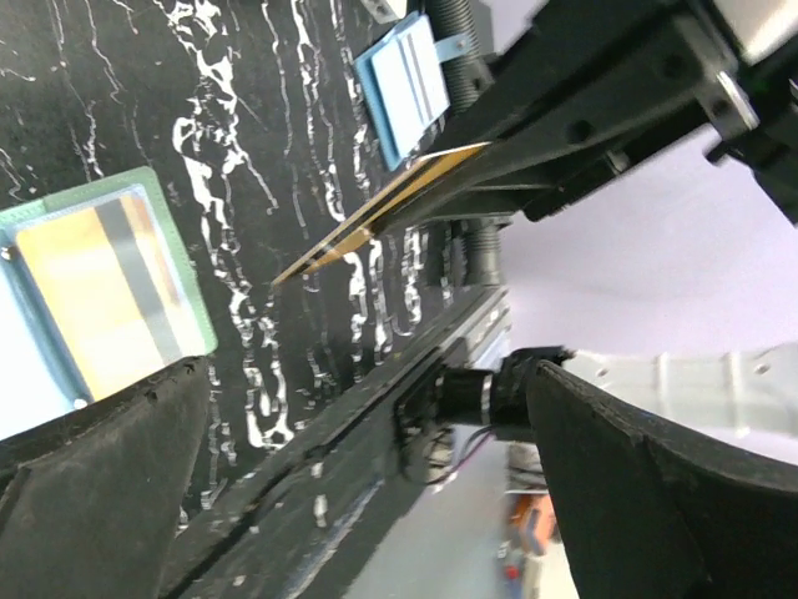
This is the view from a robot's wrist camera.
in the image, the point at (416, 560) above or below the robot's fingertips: below
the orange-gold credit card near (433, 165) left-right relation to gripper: right
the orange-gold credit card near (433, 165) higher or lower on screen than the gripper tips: higher
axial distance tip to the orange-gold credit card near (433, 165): 82 millimeters
